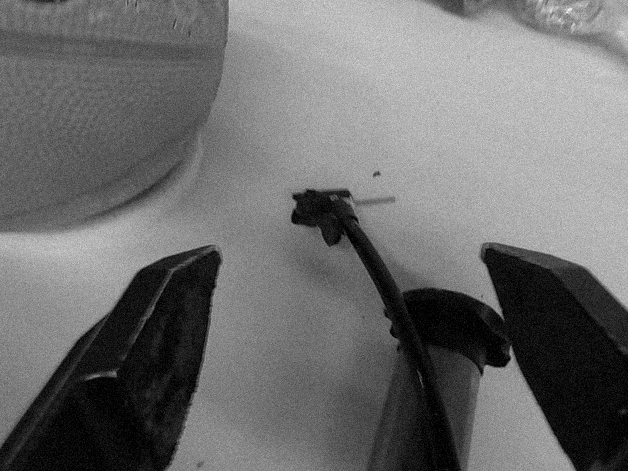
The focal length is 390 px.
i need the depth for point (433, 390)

Depth: 4.5 in.

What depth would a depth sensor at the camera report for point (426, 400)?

About 4.5 in.

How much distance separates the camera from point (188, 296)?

Close to 3.1 in.

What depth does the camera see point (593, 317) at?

The depth is 2.5 in.

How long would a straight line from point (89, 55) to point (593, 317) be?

Roughly 5.2 in.

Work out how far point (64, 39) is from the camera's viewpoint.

Depth: 3.9 in.

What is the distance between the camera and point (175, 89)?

I'd estimate 5.2 in.

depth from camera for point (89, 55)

That's 4.1 in.

